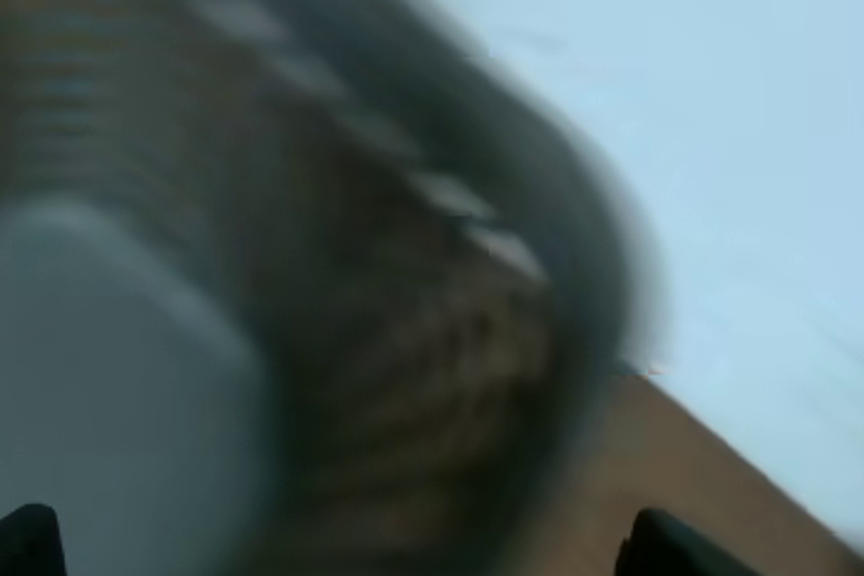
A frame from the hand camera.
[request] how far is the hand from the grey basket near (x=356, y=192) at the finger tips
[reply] Around 25.7 centimetres, I'd say.
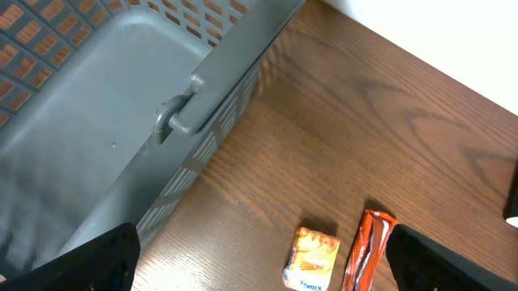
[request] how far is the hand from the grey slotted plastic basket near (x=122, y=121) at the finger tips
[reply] Around 34.3 centimetres, I'd say.
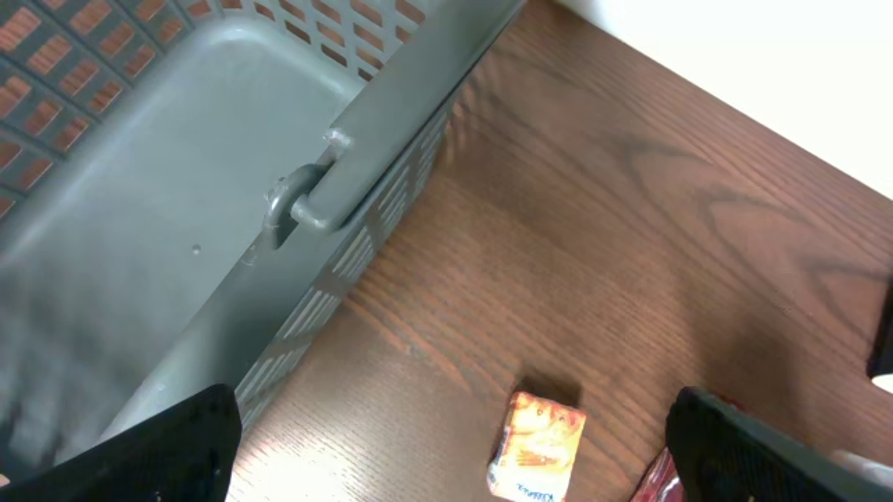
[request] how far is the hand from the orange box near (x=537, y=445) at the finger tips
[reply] Around 26.1 centimetres, I'd say.
